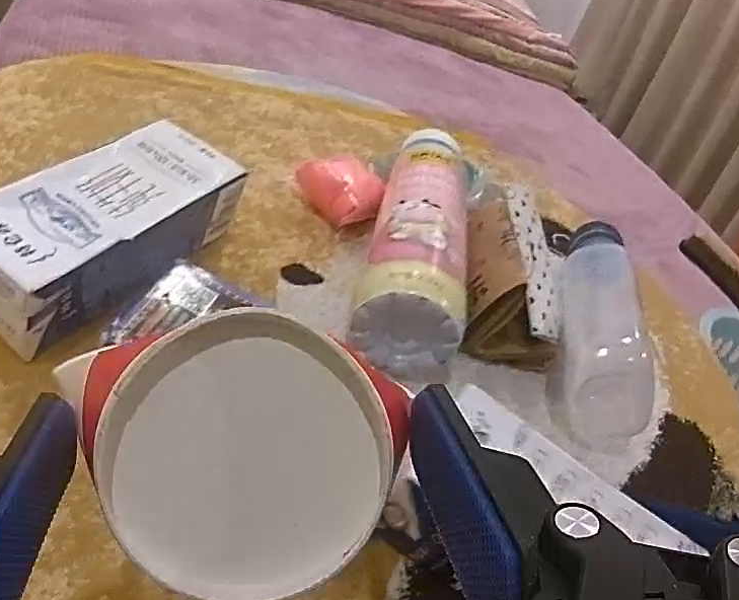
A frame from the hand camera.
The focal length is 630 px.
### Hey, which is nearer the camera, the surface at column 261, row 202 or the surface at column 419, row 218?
the surface at column 419, row 218

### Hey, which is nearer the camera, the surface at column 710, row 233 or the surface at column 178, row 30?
the surface at column 178, row 30

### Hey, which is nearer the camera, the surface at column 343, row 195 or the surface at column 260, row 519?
the surface at column 260, row 519

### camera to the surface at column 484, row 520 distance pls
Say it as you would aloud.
three inches

